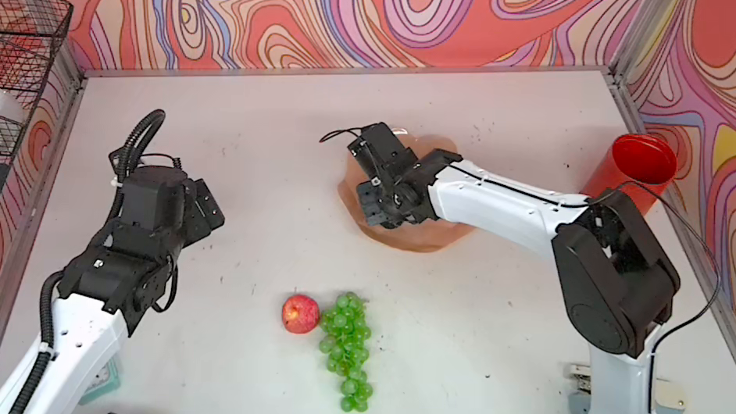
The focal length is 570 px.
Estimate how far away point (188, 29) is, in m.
1.19
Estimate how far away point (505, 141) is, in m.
1.12
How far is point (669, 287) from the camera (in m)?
0.54
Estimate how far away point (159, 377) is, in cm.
84.6
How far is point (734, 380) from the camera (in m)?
0.84
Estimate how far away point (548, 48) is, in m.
1.25
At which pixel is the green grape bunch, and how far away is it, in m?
(344, 325), 0.824 m
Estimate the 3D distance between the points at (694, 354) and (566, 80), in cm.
60.0
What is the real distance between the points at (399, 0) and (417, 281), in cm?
55.4
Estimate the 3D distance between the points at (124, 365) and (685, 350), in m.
0.84
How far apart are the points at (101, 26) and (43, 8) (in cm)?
30.8
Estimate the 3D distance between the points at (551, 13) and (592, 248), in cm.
78.8
